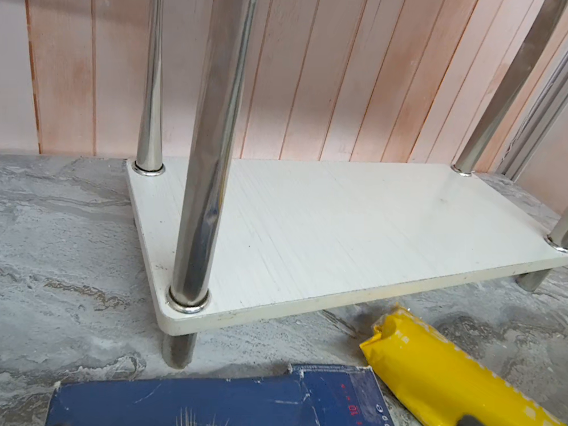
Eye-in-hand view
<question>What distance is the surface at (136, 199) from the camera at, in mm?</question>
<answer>320 mm</answer>
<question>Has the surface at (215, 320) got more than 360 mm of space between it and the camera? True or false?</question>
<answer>false</answer>
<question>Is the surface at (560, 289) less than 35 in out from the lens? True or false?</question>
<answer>true</answer>
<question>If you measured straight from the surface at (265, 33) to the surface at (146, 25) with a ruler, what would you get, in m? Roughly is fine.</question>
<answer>0.15 m</answer>
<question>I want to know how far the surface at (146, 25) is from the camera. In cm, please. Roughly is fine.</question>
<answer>44 cm</answer>
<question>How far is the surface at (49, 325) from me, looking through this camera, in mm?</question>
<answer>280 mm</answer>
